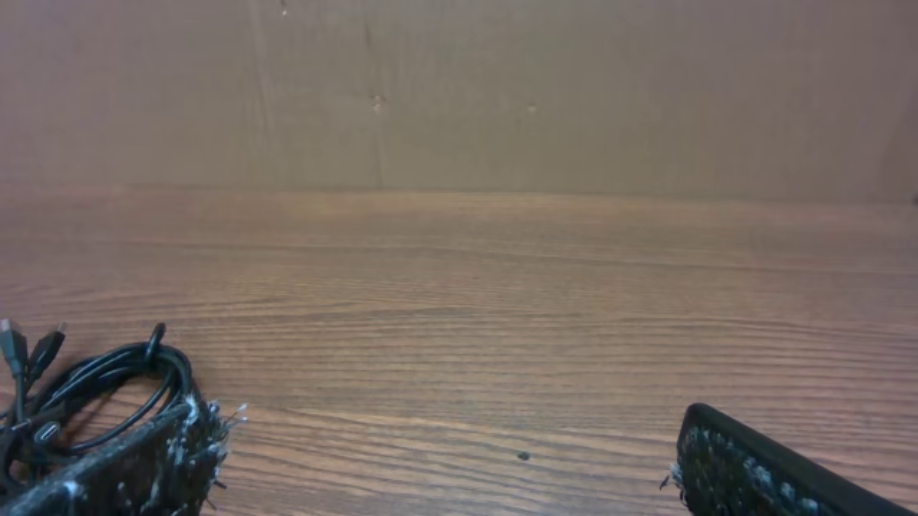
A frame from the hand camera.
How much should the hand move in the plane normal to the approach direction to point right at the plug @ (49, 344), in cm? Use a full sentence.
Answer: The sideways and vertical offset from the gripper's axis to the plug @ (49, 344) is 28.6 centimeters left and 12.0 centimeters down.
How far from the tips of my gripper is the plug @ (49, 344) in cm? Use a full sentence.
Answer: From the end effector fingertips to the plug @ (49, 344) it is 36.7 centimeters.
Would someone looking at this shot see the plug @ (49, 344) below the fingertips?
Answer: No.
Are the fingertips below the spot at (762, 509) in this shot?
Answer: No.
